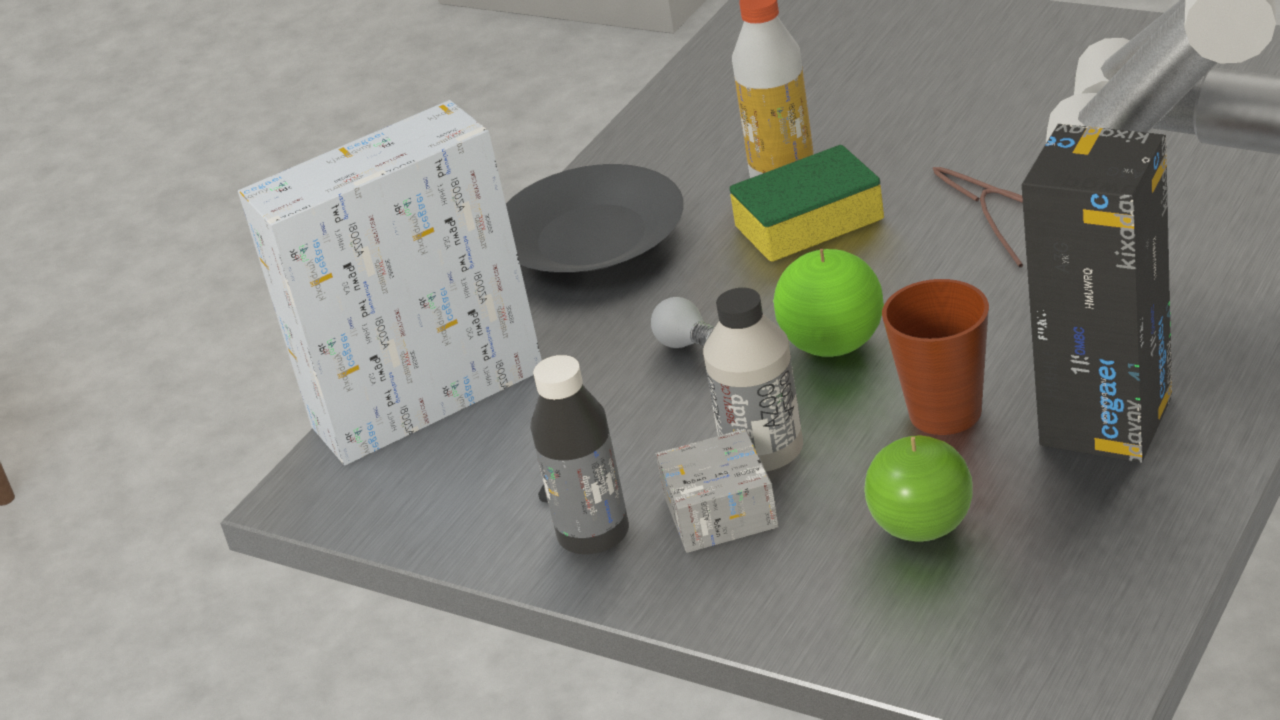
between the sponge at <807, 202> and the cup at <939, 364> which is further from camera sponge
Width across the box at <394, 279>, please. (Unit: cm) 18
